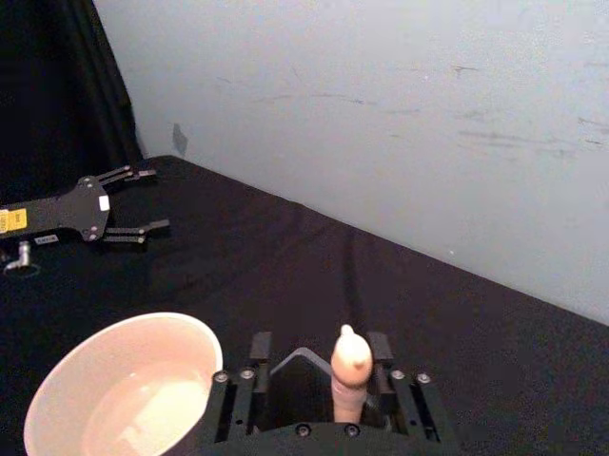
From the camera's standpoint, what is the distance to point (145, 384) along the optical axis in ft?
1.06

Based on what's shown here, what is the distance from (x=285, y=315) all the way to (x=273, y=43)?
0.36m

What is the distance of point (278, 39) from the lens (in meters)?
0.49

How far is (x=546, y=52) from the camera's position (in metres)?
0.30

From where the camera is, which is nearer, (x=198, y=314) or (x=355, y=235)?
(x=198, y=314)

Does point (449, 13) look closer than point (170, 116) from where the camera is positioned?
Yes

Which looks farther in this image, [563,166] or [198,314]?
[198,314]

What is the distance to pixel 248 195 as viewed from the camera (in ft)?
2.12

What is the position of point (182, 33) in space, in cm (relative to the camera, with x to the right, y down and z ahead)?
(-20.3, -33.1, 63.1)

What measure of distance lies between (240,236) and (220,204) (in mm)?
116

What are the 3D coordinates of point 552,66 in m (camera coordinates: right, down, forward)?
(0.201, -0.131, 0.298)

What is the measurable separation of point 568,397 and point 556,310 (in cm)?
9.8

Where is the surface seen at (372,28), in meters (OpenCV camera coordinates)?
(0.074, -0.210, 0.390)

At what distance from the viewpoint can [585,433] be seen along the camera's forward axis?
0.27m

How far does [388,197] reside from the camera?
1.565 ft

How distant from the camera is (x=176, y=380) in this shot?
324 mm

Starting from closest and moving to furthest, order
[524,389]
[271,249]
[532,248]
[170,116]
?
[524,389] → [532,248] → [271,249] → [170,116]

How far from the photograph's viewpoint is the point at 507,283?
1.354 feet

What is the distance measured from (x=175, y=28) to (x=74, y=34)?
317 mm

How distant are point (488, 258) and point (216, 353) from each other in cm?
31.1

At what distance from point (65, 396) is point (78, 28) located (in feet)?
2.68

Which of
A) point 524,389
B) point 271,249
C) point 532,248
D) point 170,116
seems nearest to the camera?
point 524,389

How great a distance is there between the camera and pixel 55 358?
0.37m
